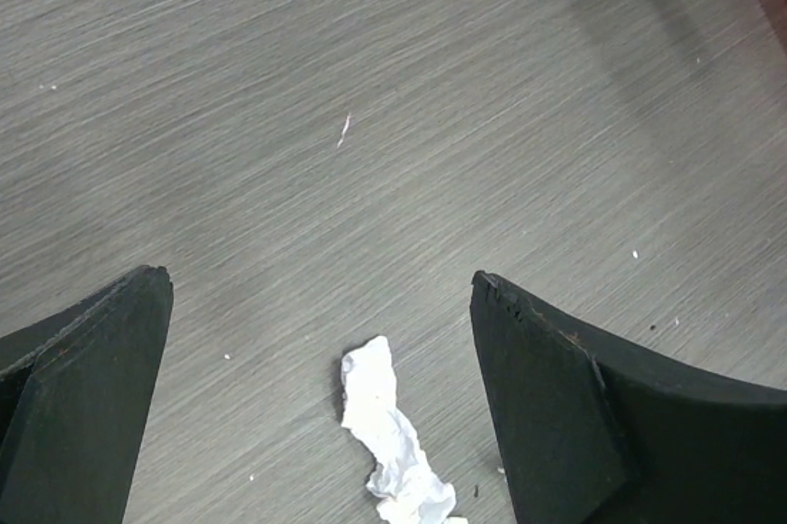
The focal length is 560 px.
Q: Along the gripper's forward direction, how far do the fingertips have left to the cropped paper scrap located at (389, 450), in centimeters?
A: about 2.2 centimeters
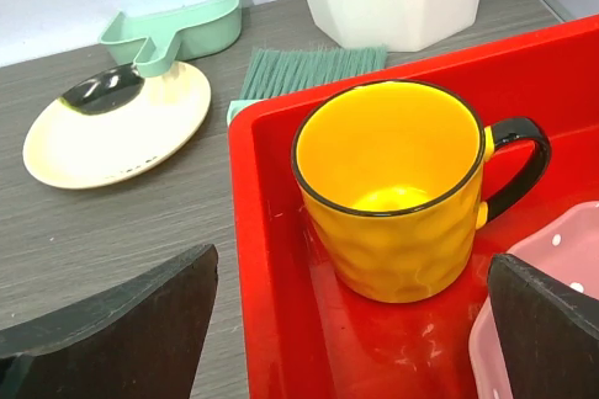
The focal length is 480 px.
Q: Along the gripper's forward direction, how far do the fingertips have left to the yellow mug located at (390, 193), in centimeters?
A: about 10.9 centimeters
